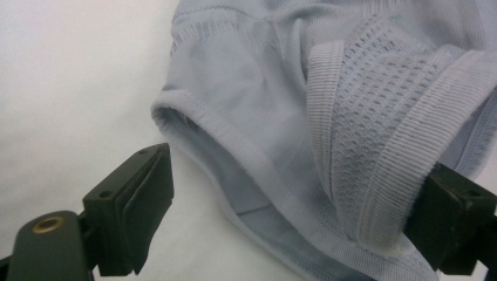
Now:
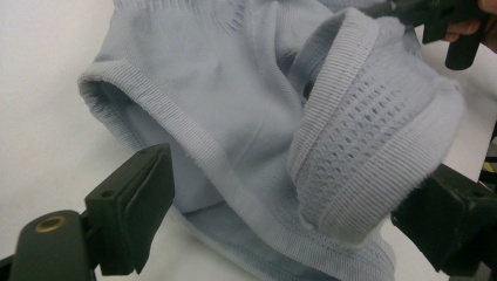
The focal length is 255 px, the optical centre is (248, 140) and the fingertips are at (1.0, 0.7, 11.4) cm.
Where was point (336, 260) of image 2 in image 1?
[380, 265]
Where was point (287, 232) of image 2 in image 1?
[332, 235]
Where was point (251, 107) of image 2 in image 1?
[293, 119]
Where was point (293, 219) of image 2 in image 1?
[337, 224]
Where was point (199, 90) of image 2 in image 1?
[248, 107]
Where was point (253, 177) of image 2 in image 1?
[299, 184]
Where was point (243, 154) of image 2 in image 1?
[289, 163]
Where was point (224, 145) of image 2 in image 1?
[271, 157]
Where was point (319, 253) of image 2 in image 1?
[363, 257]
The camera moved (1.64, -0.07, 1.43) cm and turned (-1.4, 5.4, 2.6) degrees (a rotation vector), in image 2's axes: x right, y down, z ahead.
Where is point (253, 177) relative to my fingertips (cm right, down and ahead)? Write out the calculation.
Same point in image 1: (299, 184)
Lens distortion: small
Corrected for the turn = (299, 184) rotated by (1.4, -5.4, -2.6) degrees = (276, 175)
Disparity in x = 276 − 253 = 23 px
Pixels from centre = 276 − 248 = 28 px
Depth = (focal length × move right − pixels from centre × move ahead) / disparity = (255 × 1.64 − 28 × 1.43) / 23 = (418.2 − 40.04) / 23 = 378.16 / 23 = 16.4 cm
Right of the camera = (x − centre x) × depth / focal length = (253 − 248) × 16.4 / 255 = 0.3 cm
Down from the camera = (y − centre y) × depth / focal length = (177 − 140) × 16.4 / 255 = 2.4 cm
Offset = (right, down, depth) − fingertips = (0.3, 2.4, 16.4) − (1.0, 0.7, 11.4) = (-0.7, 1.7, 5.0) cm
Between the fingers? no
